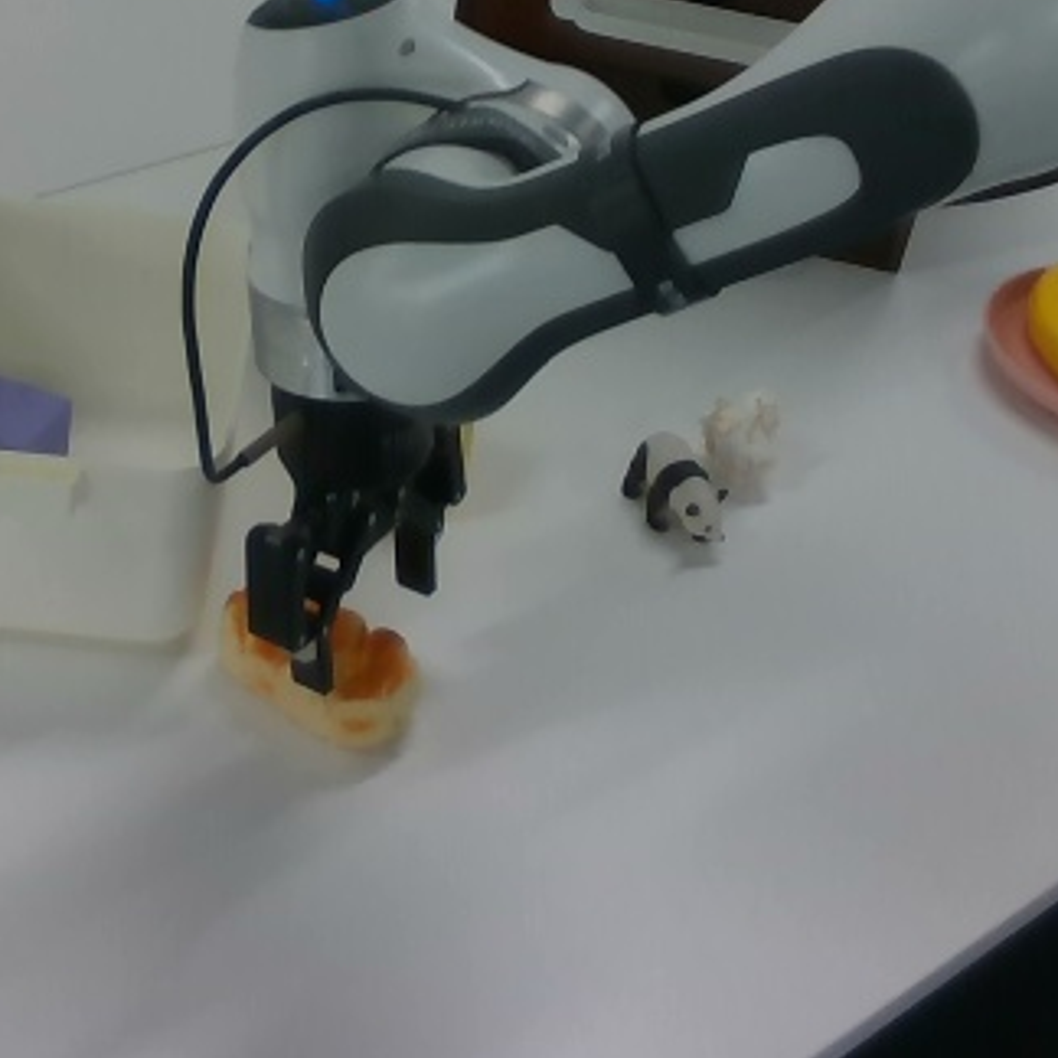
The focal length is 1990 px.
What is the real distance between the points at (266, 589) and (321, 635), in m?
0.044
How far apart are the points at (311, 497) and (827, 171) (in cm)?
34.6
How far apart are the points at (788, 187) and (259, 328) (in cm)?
29.6
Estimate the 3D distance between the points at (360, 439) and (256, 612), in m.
0.101
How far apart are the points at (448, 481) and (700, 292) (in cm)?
33.9
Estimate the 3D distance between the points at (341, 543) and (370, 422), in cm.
7.5
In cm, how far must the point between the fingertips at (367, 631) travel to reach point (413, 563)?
4.5
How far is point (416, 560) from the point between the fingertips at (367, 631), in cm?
4.6
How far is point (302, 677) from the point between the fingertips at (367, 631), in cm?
5.4
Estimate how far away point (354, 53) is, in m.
0.794
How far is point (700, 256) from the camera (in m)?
0.675
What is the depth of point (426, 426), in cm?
91.5
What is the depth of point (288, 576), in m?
0.901
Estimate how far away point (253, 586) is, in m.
0.918
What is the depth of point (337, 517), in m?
0.924
